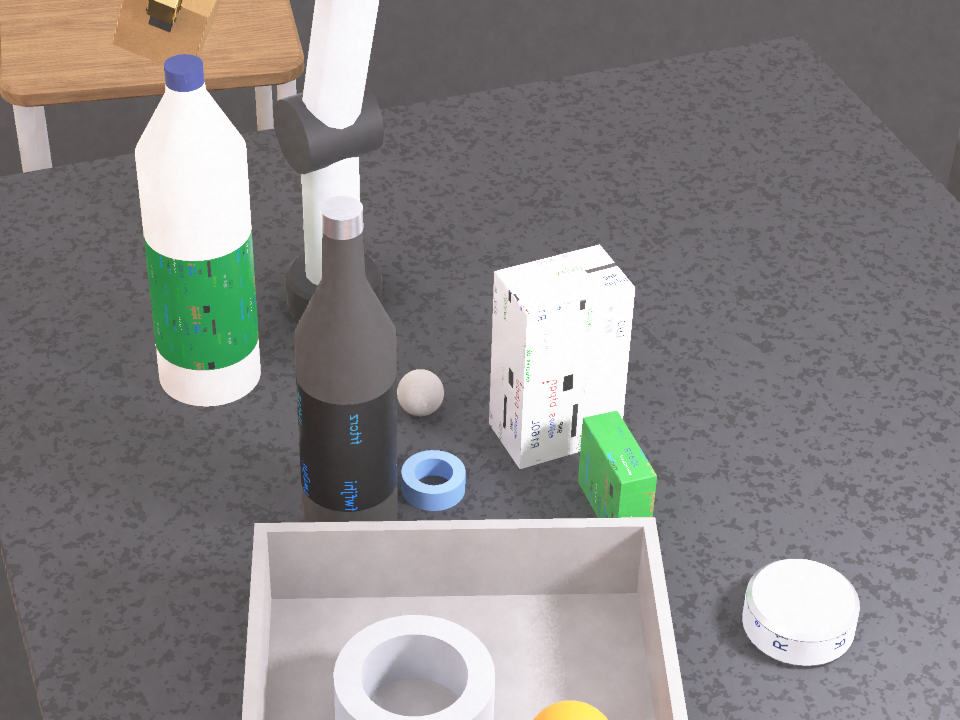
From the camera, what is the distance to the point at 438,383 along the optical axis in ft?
5.365

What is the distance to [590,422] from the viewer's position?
1.541m

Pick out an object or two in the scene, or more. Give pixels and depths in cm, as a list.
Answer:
- bottle [346, 383]: 141.9 cm

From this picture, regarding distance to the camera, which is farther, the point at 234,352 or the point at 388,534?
the point at 234,352

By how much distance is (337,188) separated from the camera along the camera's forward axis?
5.454ft

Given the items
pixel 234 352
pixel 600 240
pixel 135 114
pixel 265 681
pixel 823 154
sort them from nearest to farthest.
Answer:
pixel 265 681 → pixel 234 352 → pixel 600 240 → pixel 823 154 → pixel 135 114

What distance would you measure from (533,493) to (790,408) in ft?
0.822

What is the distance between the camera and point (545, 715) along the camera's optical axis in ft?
4.334

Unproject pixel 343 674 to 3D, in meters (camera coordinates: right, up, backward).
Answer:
(-0.096, -0.221, -1.361)

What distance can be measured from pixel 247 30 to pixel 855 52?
1404 millimetres

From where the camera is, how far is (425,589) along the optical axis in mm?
1481

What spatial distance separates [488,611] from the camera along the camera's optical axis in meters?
1.475

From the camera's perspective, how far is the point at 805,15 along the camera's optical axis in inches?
152.98

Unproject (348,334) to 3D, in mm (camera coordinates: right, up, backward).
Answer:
(-95, 18, -1403)

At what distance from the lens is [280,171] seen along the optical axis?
1932mm

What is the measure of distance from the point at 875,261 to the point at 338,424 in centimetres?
63.7

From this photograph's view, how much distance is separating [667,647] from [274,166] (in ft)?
2.562

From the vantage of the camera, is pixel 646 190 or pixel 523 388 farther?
pixel 646 190
